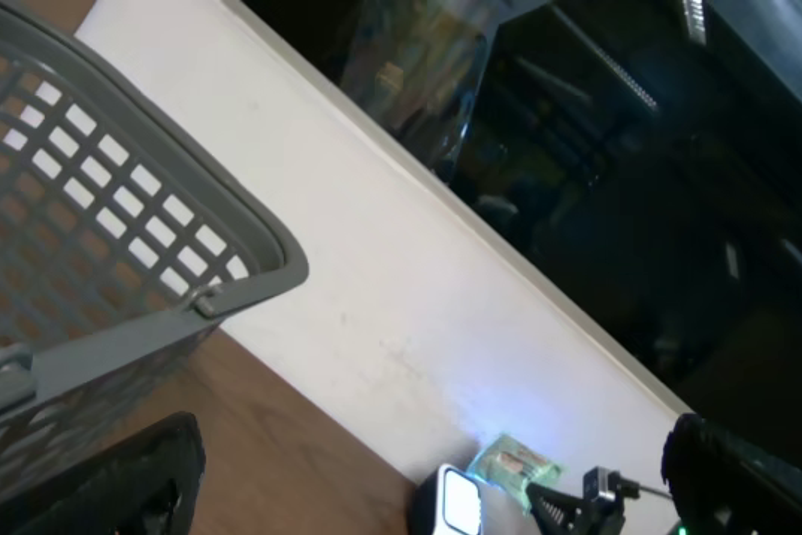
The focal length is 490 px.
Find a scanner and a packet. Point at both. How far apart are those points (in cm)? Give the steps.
Scanner: at (457, 505), depth ≈ 65.9 cm
Packet: at (515, 467), depth ≈ 68.7 cm
Difference across the image ≈ 9.4 cm
Depth difference = 68.7 − 65.9 = 2.8 cm
Straight-line distance = √(difference across the image² + depth difference²) = √(9.4² + 2.8²) = 9.8 cm
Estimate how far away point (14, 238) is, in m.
0.387
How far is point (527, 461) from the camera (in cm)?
69.2
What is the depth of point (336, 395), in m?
0.741
